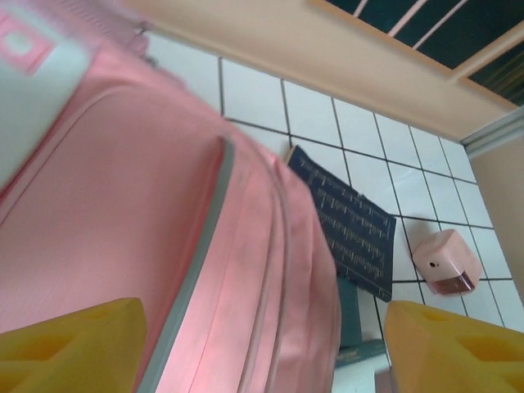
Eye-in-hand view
To land the fingertips on the pink plastic buckle at [24, 48], translate the gripper 5.8 inches left, 2.6 inches up and 5.8 inches forward.
From the hand's current position, the bag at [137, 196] is to the left.
The pink box at [450, 268] lies to the gripper's right.
The estimated depth of the bag from the camera is 8.0 inches.
Along the gripper's pointing direction, the pink box at [450, 268] lies ahead of the fingertips by 11.1 inches.
